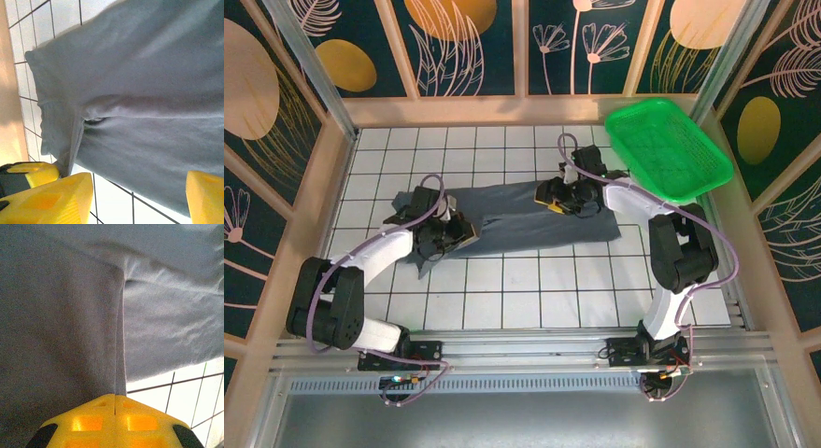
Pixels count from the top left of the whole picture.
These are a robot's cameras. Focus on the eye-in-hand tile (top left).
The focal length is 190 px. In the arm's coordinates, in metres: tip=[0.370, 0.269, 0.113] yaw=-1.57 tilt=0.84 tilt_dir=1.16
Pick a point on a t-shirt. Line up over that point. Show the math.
T-shirt: pixel (173, 91)
Spot straight below the gripper: (218, 138)
Gap right in the image: about -0.044 m
Gap up in the image: about 0.039 m
Image right, in the arm's axes = (cos(yaw), sin(yaw)) = (cos(-1.57), sin(-1.57)) = (0.001, -1.000)
Image up, in the arm's axes = (-sin(yaw), cos(yaw)) = (1.000, 0.001)
Move = gap right * image right + gap up * image up = -0.044 * (0.001, -1.000) + 0.039 * (1.000, 0.001) = (0.039, 0.044) m
Goal = tip + move = (0.370, 0.269) + (0.039, 0.044) = (0.409, 0.313) m
Length of the move = sqrt(0.039^2 + 0.044^2) = 0.059 m
Lined up before the move (within 0.02 m)? 0.059 >= 0.02, so no
